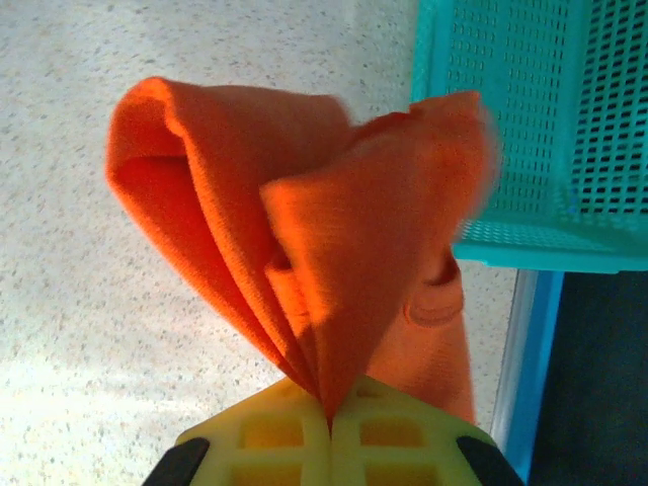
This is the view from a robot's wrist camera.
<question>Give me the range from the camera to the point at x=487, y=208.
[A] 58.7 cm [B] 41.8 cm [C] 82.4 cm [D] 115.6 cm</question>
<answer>[B] 41.8 cm</answer>
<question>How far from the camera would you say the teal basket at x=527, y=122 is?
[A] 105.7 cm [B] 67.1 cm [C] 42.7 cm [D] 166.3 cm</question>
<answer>[C] 42.7 cm</answer>
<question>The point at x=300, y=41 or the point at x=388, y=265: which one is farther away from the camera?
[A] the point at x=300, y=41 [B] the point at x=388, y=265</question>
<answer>[A] the point at x=300, y=41</answer>
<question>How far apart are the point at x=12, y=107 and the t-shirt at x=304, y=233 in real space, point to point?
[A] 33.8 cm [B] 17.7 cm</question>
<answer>[A] 33.8 cm</answer>
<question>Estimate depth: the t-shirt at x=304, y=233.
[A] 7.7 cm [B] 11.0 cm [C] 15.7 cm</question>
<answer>[A] 7.7 cm</answer>
